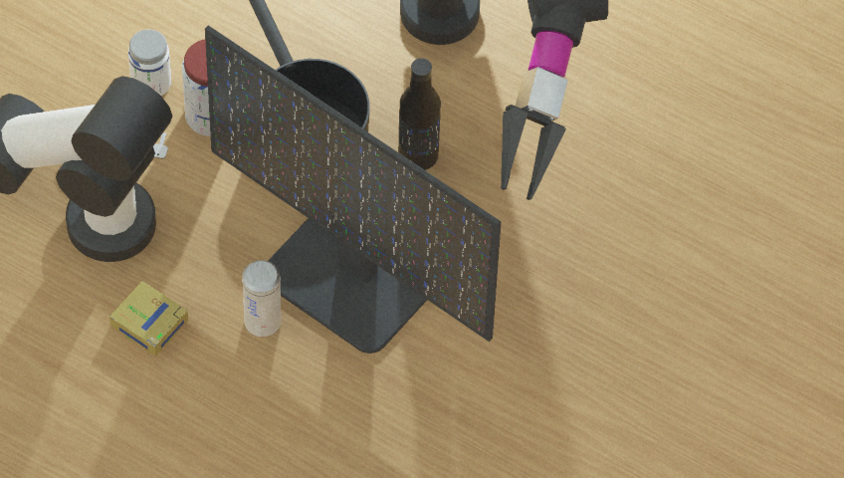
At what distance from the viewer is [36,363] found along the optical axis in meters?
5.217

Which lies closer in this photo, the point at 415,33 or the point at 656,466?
the point at 656,466

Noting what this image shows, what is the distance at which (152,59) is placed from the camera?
5370 mm

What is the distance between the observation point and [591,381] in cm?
522.0

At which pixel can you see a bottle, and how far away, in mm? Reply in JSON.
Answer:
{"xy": [420, 118], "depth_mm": 5280}

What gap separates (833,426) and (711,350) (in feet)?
0.688

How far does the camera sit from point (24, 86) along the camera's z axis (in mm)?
5465

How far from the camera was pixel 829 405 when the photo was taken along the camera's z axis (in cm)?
520.8

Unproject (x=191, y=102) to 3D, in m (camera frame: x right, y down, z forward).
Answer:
(-0.338, -0.201, 5.359)

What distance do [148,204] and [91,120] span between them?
302 mm

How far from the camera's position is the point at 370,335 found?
5242 mm

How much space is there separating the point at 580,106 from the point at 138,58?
0.665 meters

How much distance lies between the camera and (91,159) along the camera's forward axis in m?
5.088

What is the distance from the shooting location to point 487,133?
543.7cm

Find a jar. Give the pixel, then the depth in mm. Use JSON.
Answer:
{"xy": [150, 60], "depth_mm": 5369}

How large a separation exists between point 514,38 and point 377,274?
0.471 metres

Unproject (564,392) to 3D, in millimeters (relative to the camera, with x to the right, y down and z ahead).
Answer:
(204, 220, 5210)

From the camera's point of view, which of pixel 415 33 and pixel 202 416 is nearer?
pixel 202 416
